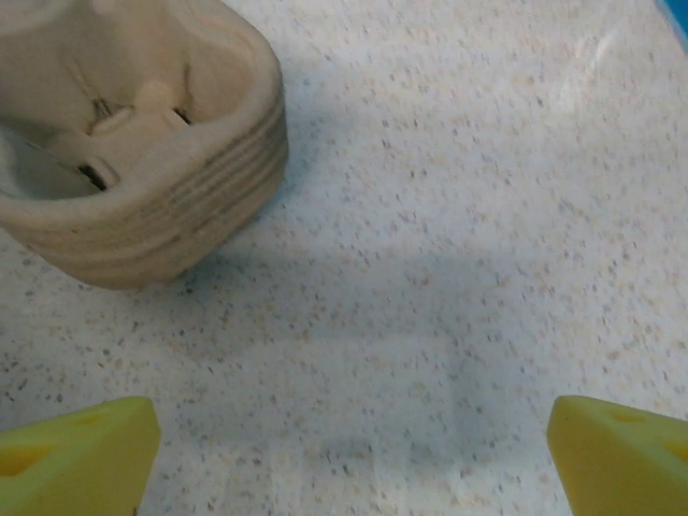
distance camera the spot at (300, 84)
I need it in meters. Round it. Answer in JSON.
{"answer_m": 0.26}
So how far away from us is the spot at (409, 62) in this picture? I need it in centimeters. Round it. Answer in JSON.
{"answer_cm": 27}
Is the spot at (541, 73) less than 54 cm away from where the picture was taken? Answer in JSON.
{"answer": true}
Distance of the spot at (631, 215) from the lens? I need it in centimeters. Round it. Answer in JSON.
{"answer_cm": 22}
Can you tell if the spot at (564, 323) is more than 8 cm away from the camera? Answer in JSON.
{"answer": true}
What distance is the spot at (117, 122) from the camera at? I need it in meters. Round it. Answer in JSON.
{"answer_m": 0.17}
